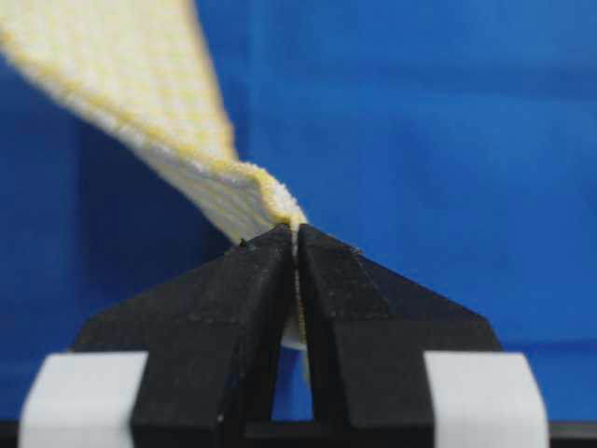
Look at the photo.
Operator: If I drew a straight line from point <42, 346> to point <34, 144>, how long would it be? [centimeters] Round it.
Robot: About 10 cm, straight-line.
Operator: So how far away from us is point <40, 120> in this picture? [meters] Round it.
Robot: Somewhere near 0.31 m.
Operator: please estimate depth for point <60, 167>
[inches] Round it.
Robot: Around 12 in.
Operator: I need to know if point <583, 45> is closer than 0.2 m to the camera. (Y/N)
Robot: N
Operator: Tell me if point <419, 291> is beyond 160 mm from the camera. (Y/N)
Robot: N
